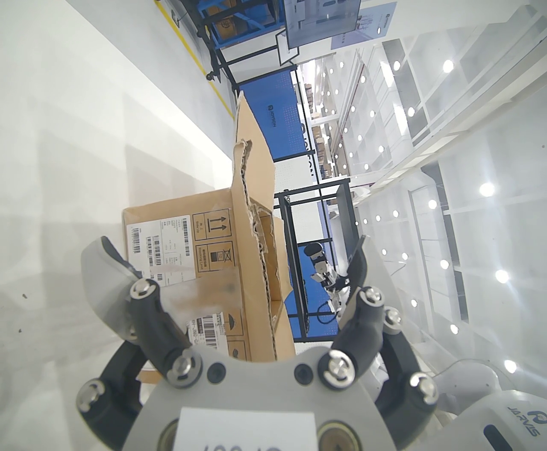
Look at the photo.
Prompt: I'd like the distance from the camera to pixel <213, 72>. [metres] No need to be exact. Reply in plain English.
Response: The distance between the lens and pixel <213, 72> is 2.4 m.

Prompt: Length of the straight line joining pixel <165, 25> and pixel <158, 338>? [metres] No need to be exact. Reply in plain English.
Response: A straight line from pixel <165, 25> to pixel <158, 338> would be 2.5 m long.

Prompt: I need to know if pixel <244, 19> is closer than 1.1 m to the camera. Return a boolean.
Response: False

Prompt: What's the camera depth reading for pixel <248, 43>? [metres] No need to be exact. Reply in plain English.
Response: Relative to the camera, pixel <248, 43> sits at a depth of 2.8 m.

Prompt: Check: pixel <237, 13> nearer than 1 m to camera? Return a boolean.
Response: False

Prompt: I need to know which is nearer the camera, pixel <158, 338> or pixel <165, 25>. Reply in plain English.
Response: Depth-wise, of pixel <158, 338> and pixel <165, 25>, the nearer is pixel <158, 338>.

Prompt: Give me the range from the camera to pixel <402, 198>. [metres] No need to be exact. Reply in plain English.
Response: The z-distance from the camera to pixel <402, 198> is 5.0 m.

